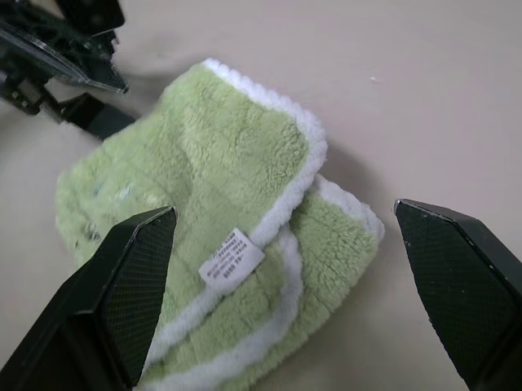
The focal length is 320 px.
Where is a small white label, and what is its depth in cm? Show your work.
Location: (232, 258)
Edge pixels: (209, 288), (251, 241)
Size in the image = √((251 - 209)² + (288 - 241)²) = 63 px
Real size ≈ 2.7 cm
Distance from the camera = focal length × real size / size in the image = 320 × 2.7 / 63 = 13.7 cm
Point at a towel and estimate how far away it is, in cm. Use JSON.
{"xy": [219, 187], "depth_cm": 16.7}
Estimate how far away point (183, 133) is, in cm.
18.8
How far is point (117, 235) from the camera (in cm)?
7.4
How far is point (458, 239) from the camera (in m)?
0.072
